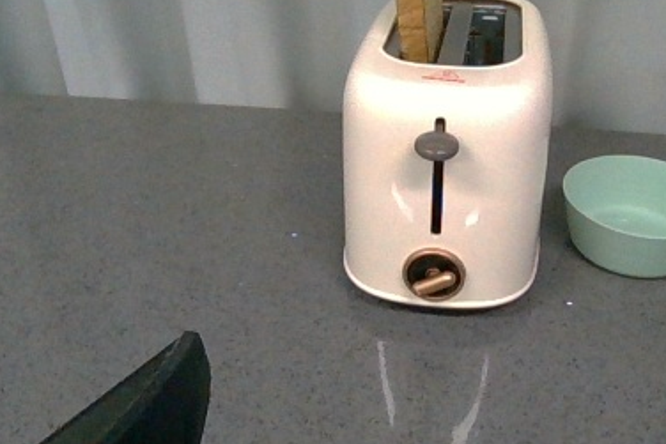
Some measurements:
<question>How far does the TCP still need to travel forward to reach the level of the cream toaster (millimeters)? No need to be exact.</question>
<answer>Approximately 275 millimetres.</answer>
